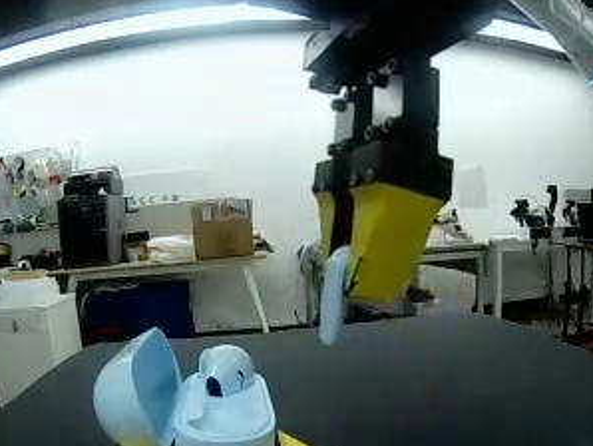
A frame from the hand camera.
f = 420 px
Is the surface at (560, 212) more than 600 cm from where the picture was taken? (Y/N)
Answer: N.
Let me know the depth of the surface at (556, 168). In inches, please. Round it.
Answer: 125
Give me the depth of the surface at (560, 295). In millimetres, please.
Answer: 3061
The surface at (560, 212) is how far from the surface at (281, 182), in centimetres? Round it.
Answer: 239
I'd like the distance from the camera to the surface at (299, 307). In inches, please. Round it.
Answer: 120
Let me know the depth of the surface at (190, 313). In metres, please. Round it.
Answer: 2.88
